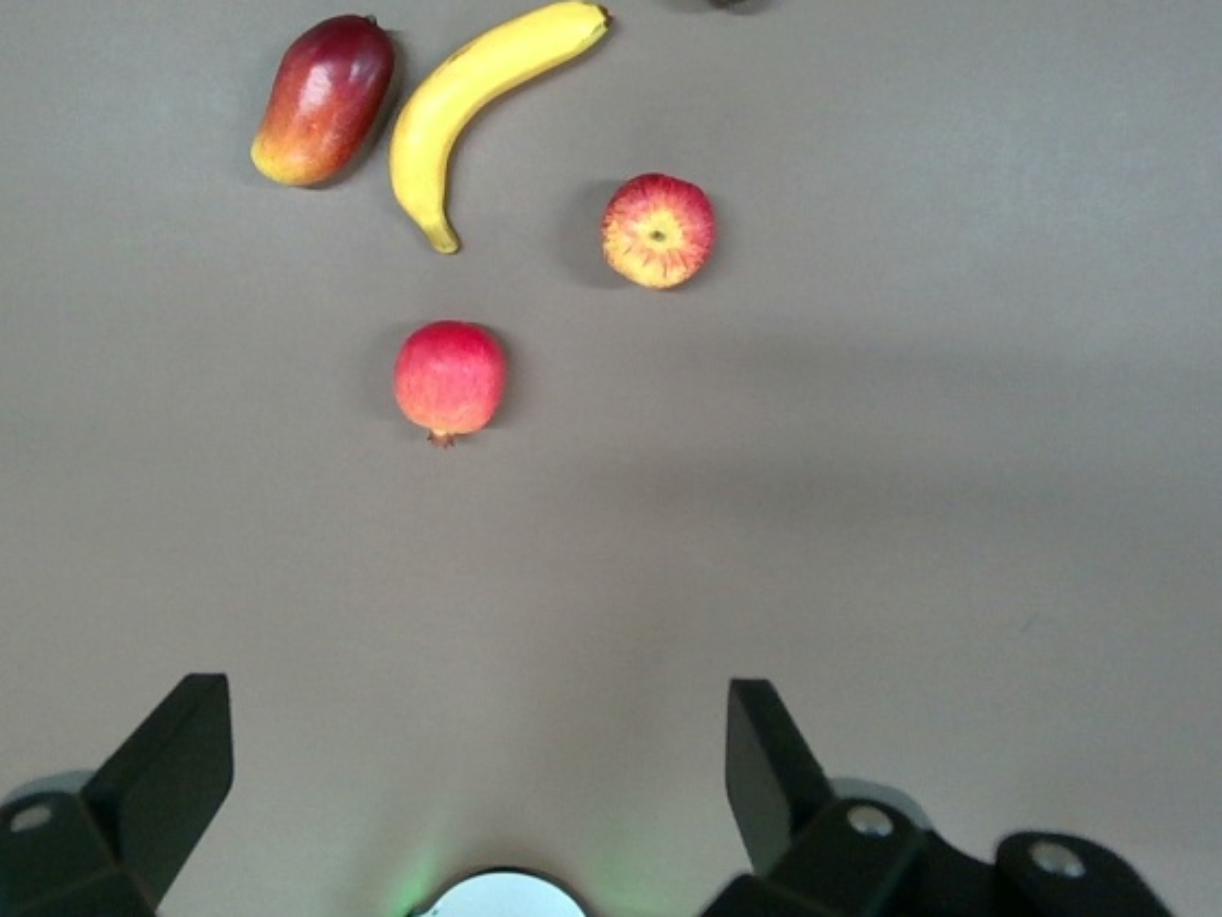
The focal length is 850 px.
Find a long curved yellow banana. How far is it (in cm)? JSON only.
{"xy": [475, 101], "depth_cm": 55.2}
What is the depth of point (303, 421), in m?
0.638
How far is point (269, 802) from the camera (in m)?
0.710
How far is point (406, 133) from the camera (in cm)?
55.5
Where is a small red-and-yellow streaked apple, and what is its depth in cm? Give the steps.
Position in the image: (656, 231)
Edge pixels: (602, 231), (715, 231)
Span in the image = 715 - 602 = 113 px
Real span ≈ 7.3 cm
Depth = focal length * real span / span in the image = 850 * 7.3 / 113 = 54.9 cm
